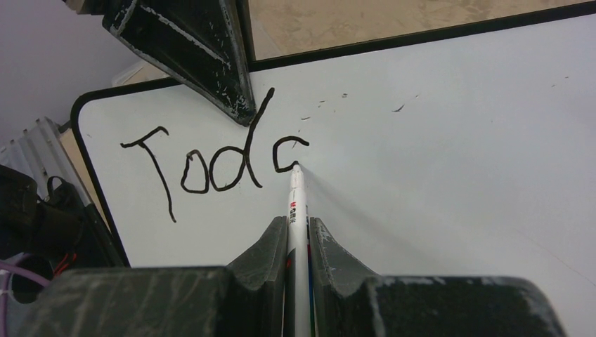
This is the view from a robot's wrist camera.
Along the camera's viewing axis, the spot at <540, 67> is 0.149 m out.
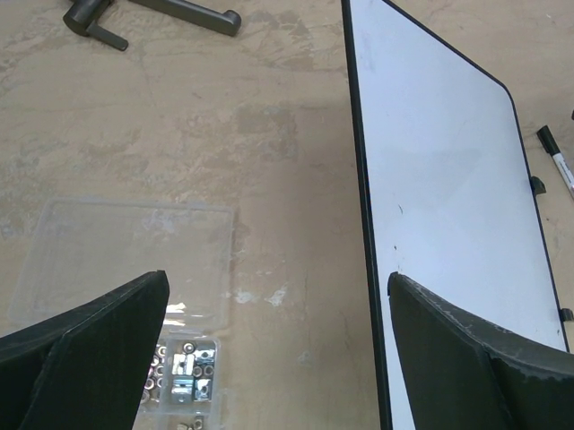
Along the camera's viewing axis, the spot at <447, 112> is 0.357 m out.
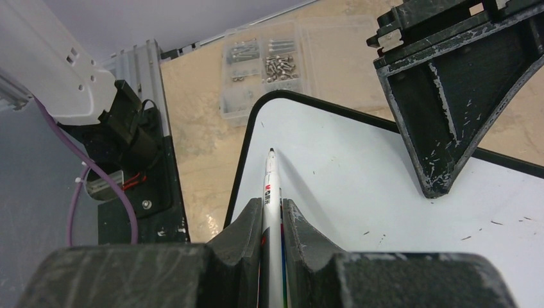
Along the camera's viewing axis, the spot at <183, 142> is 0.460 m out.
